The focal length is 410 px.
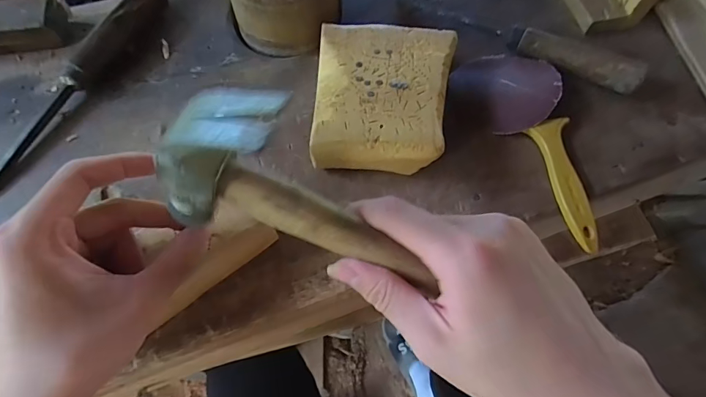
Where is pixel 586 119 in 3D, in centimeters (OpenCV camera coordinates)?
(20.3, -6.8, 35.9)

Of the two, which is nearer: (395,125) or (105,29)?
(395,125)

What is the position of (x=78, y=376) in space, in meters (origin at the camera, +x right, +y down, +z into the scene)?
(-0.135, 0.088, 0.204)

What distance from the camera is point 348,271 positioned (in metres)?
0.217

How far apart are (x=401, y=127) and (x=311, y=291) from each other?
140 mm

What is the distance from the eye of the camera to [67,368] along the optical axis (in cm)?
19.8

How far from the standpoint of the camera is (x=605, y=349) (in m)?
0.195

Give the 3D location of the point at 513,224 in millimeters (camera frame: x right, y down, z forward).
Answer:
(77, 12, 198)

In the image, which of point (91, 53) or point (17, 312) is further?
point (91, 53)

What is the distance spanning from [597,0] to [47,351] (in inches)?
20.20

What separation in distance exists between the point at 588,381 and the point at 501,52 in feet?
0.997

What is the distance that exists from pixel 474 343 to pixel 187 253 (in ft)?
0.542

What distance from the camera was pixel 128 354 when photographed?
22.4cm

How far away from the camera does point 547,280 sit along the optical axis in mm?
197

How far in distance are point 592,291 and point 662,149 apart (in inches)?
32.23

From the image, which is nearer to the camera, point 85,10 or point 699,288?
point 85,10

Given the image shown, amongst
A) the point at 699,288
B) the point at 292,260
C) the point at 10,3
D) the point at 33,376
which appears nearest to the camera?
the point at 33,376

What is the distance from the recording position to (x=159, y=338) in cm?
28.8

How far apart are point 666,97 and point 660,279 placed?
90.1 centimetres

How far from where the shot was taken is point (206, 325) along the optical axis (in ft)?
0.955

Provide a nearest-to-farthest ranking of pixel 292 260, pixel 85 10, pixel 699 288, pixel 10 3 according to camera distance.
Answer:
pixel 292 260 → pixel 10 3 → pixel 85 10 → pixel 699 288

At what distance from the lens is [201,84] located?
385 millimetres

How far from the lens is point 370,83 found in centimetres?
33.2
